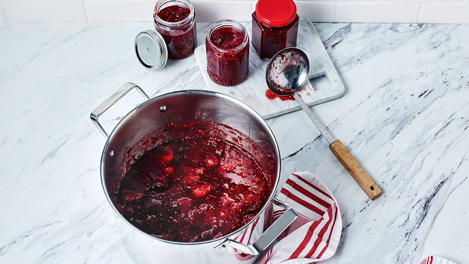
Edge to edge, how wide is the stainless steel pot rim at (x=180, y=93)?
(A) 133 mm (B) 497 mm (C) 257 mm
C

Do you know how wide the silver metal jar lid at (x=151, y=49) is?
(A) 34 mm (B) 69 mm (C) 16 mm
B

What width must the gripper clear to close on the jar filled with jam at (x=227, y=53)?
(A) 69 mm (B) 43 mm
A

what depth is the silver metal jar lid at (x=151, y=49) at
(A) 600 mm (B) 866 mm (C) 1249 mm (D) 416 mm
C

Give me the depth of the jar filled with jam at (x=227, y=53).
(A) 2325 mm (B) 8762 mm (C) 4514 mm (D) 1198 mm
D

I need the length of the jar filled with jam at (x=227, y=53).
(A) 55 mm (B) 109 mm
B

